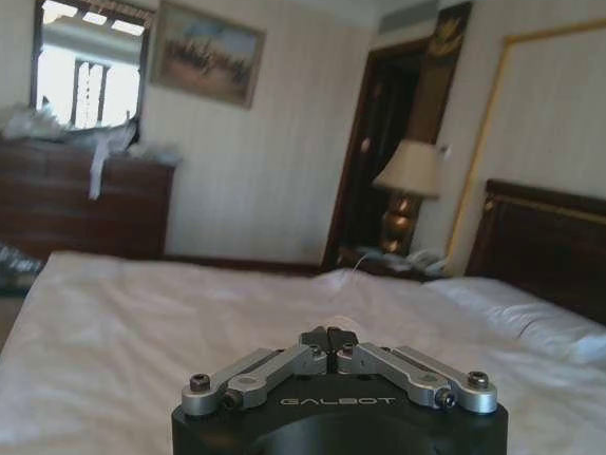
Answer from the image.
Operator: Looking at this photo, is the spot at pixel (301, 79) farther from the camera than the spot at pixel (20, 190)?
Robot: Yes.
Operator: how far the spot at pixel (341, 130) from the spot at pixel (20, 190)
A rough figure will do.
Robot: Approximately 2.6 m.
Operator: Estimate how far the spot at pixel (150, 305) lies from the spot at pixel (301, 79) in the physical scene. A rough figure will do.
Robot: Approximately 2.9 m.
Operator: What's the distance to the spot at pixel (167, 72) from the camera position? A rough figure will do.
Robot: Approximately 3.2 m.
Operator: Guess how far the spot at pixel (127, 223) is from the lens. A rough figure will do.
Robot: Approximately 2.9 m.
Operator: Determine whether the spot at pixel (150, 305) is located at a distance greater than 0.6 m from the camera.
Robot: Yes.
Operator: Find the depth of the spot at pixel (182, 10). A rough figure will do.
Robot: Approximately 3.1 m.
